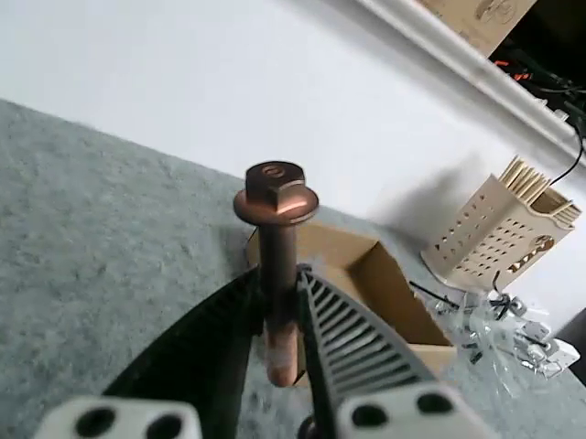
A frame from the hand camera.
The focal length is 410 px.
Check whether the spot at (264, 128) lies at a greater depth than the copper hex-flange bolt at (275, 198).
yes
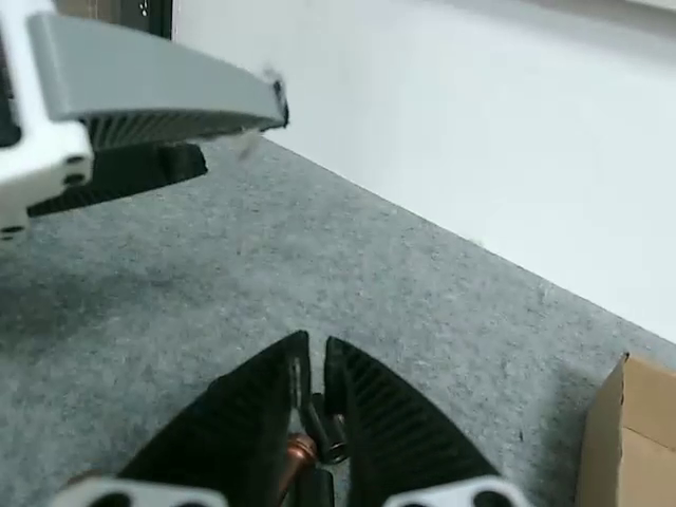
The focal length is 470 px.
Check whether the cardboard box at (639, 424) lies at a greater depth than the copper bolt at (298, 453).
yes
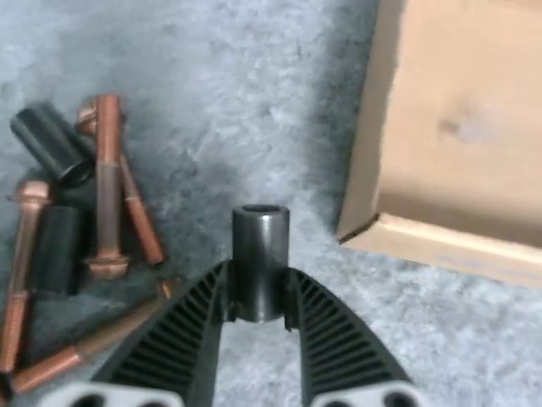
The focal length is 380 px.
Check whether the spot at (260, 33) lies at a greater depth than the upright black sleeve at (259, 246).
yes
